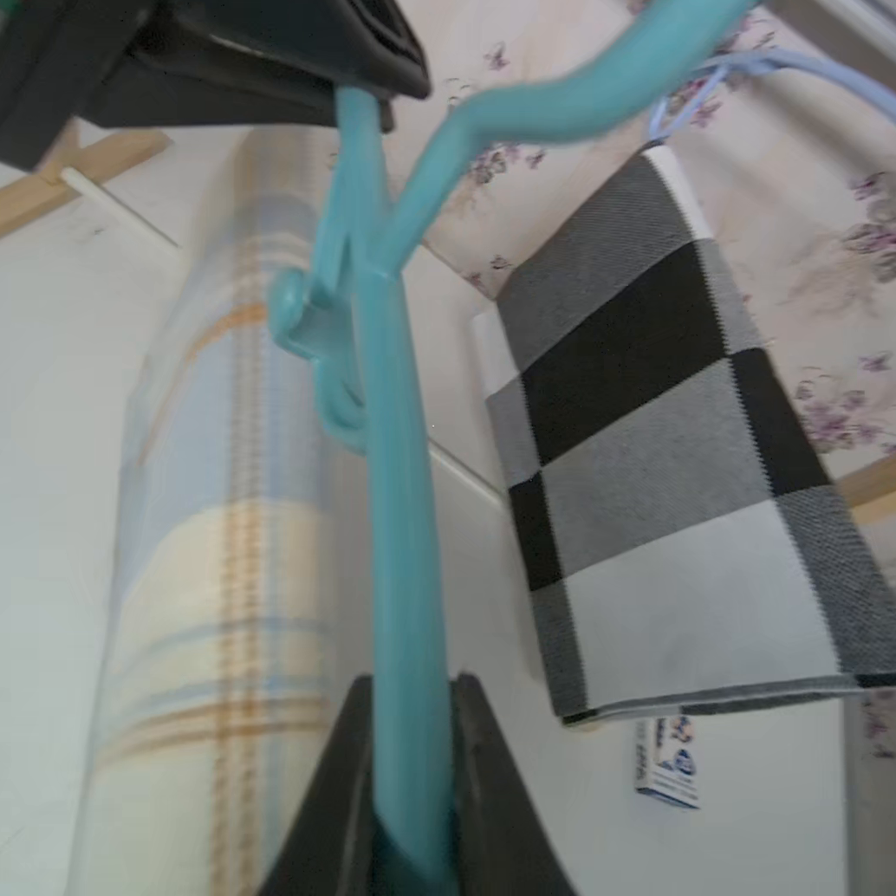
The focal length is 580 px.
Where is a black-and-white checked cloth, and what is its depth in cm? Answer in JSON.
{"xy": [708, 587], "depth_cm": 30.8}
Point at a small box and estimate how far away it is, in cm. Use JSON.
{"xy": [668, 771], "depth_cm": 45.1}
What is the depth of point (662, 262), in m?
0.359
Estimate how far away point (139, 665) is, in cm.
13.9
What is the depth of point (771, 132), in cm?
49.5
